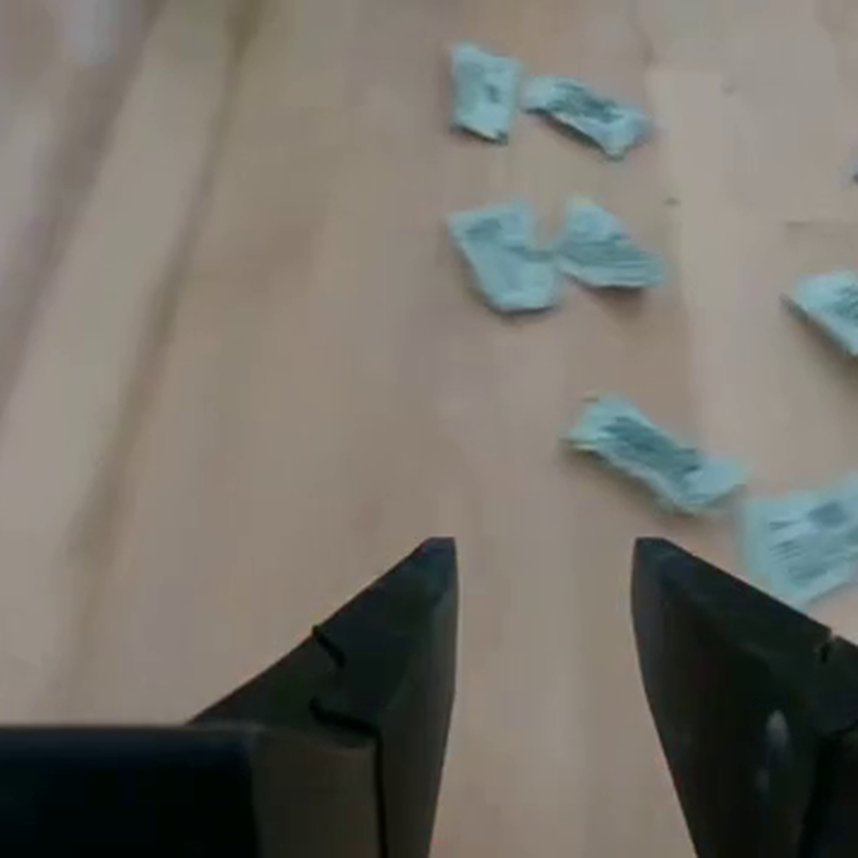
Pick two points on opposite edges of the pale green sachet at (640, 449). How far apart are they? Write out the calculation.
Actual span: about 5.2 cm
Opposite edges: (581, 415), (721, 497)
Span in pixels = sqrt((721 - 581)^2 + (497 - 415)^2) = 162 px
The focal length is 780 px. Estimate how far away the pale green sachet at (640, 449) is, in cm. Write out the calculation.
Depth = focal length * actual span / span in pixels = 780 * 5.2 / 162 = 25.0 cm
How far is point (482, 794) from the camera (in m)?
0.202
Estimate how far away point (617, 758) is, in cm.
20.8
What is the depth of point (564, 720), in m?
0.213
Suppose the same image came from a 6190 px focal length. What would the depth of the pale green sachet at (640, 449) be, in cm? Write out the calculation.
Depth = focal length * actual span / span in pixels = 6190 * 5.2 / 162 = 198.7 cm
